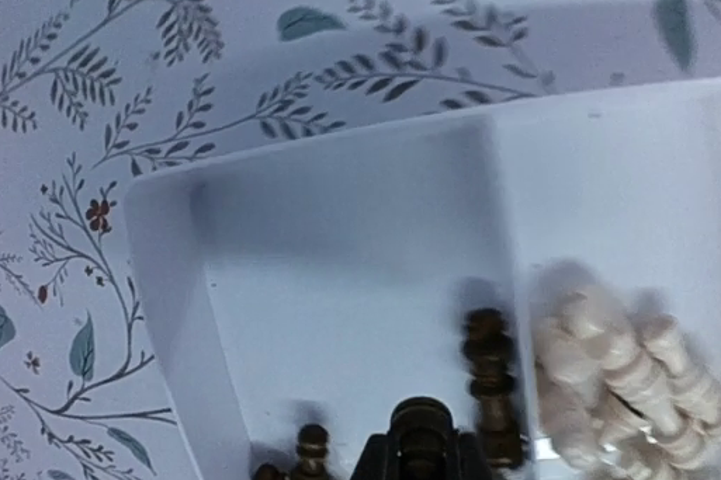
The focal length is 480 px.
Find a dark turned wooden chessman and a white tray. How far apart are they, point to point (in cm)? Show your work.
Dark turned wooden chessman: pixel (488, 347), depth ≈ 13.7 cm
White tray: pixel (314, 270), depth ≈ 15.0 cm
Difference in the image plane ≈ 5.8 cm
Depth difference = 15.0 − 13.7 = 1.3 cm
Distance = √(difference in the image plane² + depth difference²) = √(5.8² + 1.3²) = 5.9 cm
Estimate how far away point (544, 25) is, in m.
0.143
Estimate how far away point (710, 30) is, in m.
0.140
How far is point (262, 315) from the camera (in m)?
0.152
